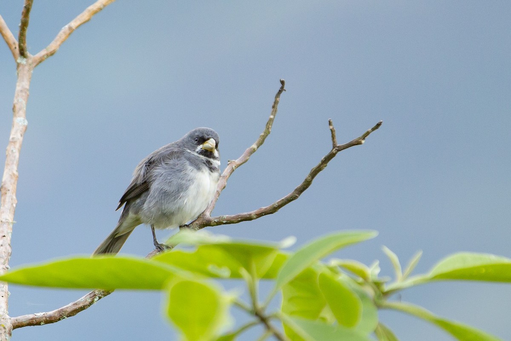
Based on the photo, the length of the bare branch at [288, 197] is estimated at 112mm.
To grasp the small gray bird at [168, 187], the gripper must open about 51mm.
From where the picture was taken, the small gray bird at [168, 187] is about 490mm away.
The bare branch at [288, 197] lies at roughly 385mm from the camera.
